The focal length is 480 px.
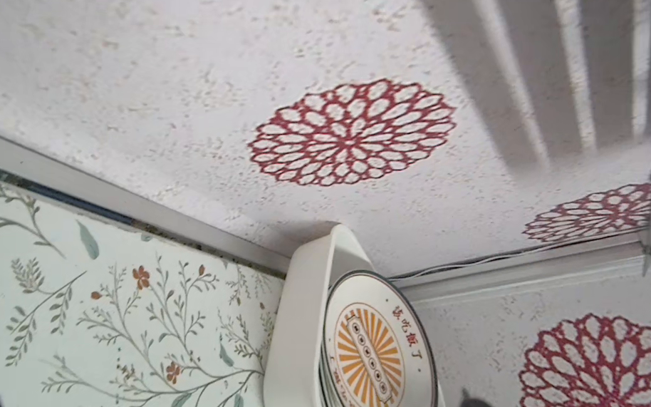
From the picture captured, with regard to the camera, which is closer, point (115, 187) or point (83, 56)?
point (83, 56)

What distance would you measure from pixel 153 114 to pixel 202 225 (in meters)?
0.175

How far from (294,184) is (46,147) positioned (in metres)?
0.235

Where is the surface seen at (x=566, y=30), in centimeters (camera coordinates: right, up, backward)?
(14.6, 10.3, -32.7)

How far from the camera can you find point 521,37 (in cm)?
32.6

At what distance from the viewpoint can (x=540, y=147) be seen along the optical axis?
480 mm

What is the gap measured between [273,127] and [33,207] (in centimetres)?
18.6

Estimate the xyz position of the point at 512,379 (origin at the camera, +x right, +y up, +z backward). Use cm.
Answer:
(25.5, -23.1, -78.3)

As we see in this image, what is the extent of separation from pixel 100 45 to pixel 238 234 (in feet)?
1.050

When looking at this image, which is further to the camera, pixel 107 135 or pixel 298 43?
pixel 107 135

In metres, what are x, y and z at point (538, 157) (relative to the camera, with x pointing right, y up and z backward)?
(0.193, 0.044, -0.501)

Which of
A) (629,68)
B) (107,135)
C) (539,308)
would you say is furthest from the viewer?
(539,308)

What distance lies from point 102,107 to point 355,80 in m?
0.180

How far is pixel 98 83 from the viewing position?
28.9 centimetres

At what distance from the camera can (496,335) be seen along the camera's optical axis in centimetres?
80.6

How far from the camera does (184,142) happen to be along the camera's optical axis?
1.230 feet

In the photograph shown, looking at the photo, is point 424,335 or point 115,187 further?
point 424,335

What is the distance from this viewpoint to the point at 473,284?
0.823 m

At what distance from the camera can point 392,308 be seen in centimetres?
63.4

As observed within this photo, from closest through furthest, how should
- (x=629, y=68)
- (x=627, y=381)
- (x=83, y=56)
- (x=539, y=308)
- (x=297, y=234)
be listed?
1. (x=83, y=56)
2. (x=629, y=68)
3. (x=297, y=234)
4. (x=627, y=381)
5. (x=539, y=308)

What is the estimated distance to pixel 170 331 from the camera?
0.392 m

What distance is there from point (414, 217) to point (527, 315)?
11.54 inches

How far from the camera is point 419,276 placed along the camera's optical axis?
2.731 ft
